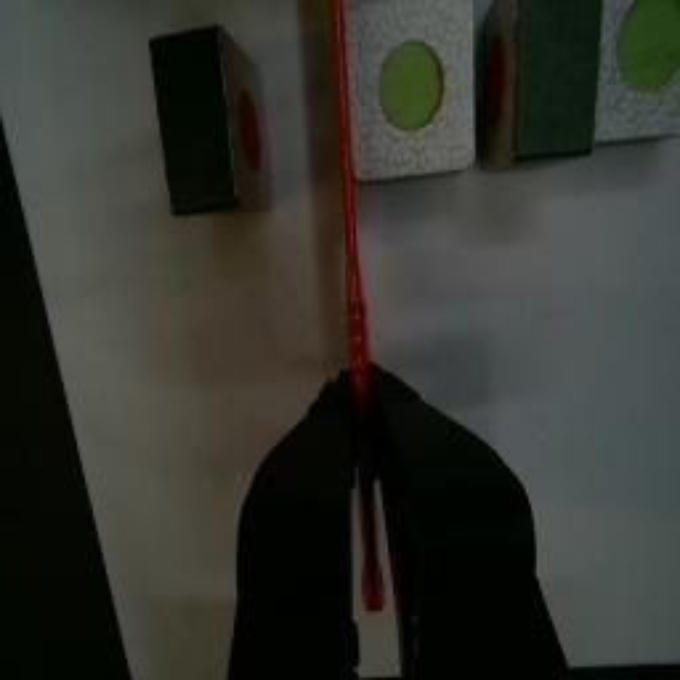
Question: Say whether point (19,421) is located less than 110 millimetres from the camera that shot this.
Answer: no

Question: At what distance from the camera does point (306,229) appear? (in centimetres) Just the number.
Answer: 15.6

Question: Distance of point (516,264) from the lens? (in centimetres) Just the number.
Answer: 14.9

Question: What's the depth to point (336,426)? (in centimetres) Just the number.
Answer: 9.8

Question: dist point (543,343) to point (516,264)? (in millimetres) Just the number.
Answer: 25

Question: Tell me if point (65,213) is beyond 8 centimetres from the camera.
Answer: yes

